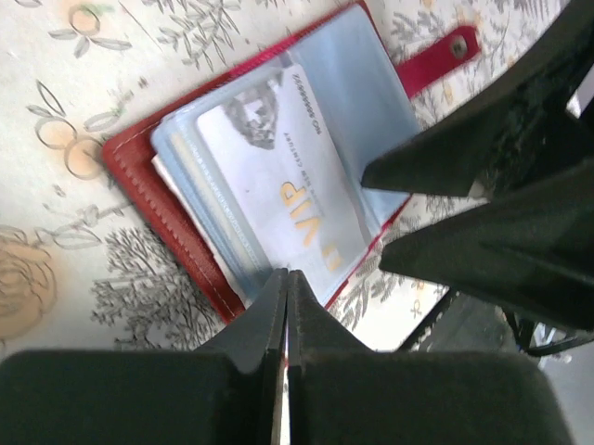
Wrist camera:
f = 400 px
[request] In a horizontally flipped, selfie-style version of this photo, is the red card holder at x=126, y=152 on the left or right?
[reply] right
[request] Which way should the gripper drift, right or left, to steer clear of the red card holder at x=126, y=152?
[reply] right
